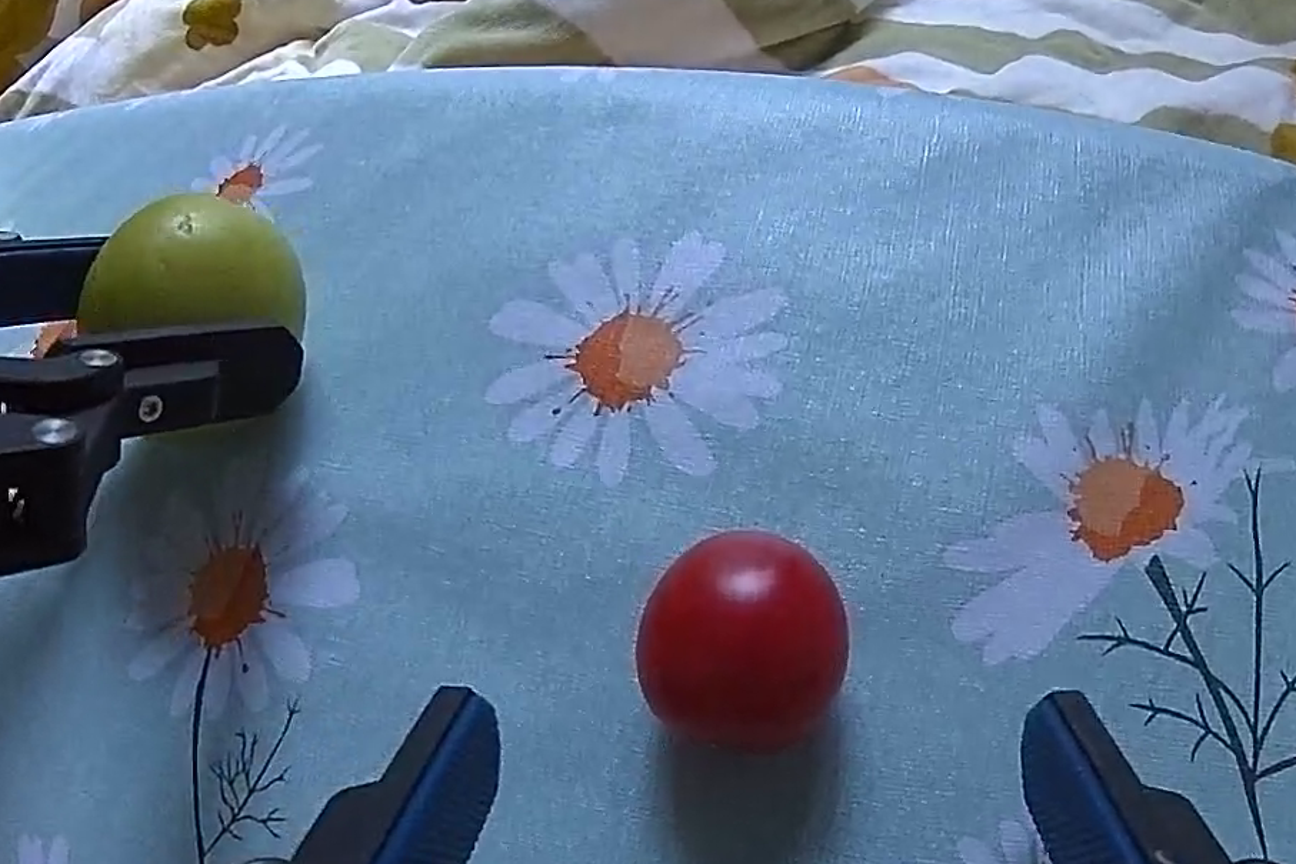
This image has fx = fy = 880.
Q1. Along the viewing direction, how far away is the small red fruit? Round it.
A1. 12 cm.

Q2. Judging by the image, how wide do you think the small red fruit is? Round it.
A2. 3 cm.

